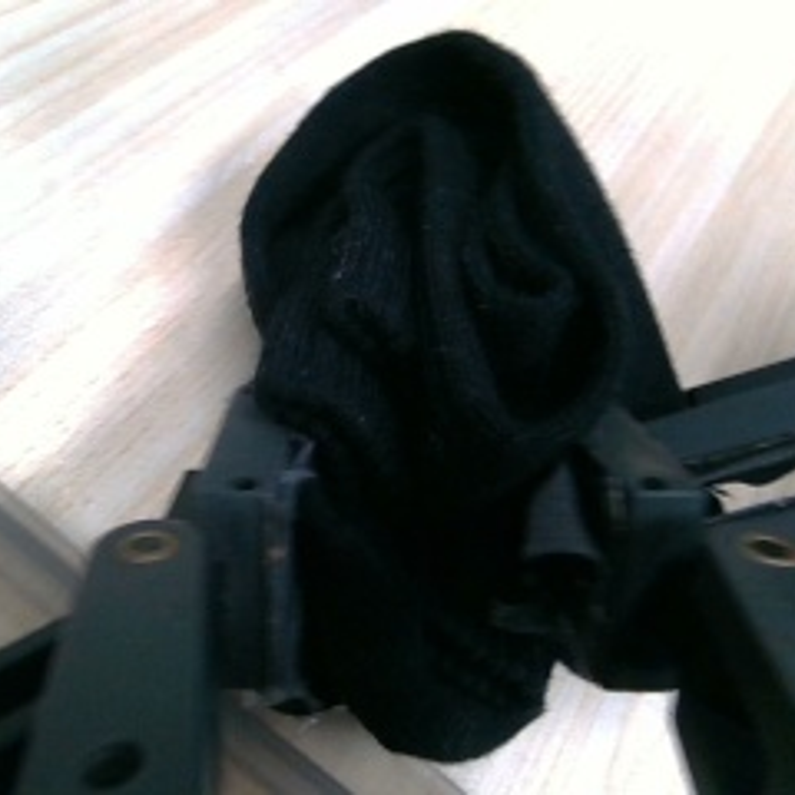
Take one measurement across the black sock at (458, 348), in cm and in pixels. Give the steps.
Physical size: about 7.9 cm
Opposite edges: (399, 50), (532, 719)
Apparent size = sqrt((532 - 399)^2 + (719 - 50)^2) = 682 px
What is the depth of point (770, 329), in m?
0.190
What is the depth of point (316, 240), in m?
0.084
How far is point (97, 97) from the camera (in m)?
0.111
